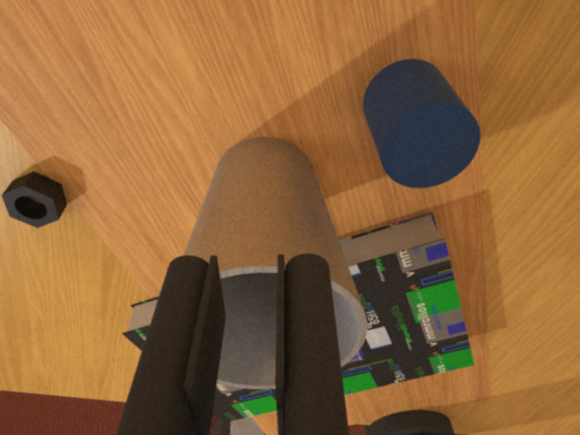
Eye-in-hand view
What distance is the cup at (249,237) from the camera at (centimeters)?
Answer: 15.6 cm.
I need the actual distance from point (33,416) to the cylinder at (419,124), not the on-screen one. In centimeters, please.
Answer: 253.0 cm.
What's the spatial distance between point (510,281) and the cup at (249,237) (centimeters)?
Answer: 23.6 cm.
What's the distance from my viewpoint to the nut at (31,207) (centimeters)?
Answer: 24.5 cm.
What's the depth to point (510,281) (centimeters)?
Answer: 31.3 cm.
Does point (148,292) sit beyond the 17 cm mark from the camera? Yes or no?
Answer: Yes.
